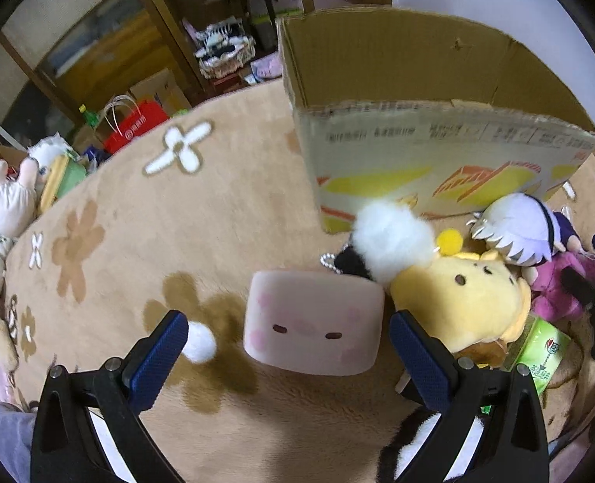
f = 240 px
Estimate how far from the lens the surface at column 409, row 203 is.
14 centimeters.
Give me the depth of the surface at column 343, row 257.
15 centimeters.
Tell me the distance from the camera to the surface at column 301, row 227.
18 centimeters.
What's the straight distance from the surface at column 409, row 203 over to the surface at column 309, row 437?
17 centimeters.
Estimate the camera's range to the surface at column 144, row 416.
14 centimeters.
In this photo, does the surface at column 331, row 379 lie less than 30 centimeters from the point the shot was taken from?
Yes.
